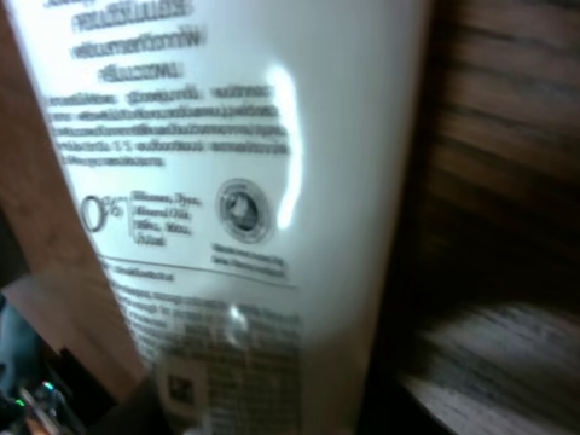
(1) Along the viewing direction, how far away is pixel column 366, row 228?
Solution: About 2.2 in.
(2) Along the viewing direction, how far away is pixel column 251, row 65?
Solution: About 1.9 in.
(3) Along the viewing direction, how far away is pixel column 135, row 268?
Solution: About 2.5 in.
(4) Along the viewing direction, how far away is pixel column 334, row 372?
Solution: About 2.5 in.
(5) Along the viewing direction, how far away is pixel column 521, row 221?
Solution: About 2.5 in.
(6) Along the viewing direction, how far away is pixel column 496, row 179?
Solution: About 2.5 in.
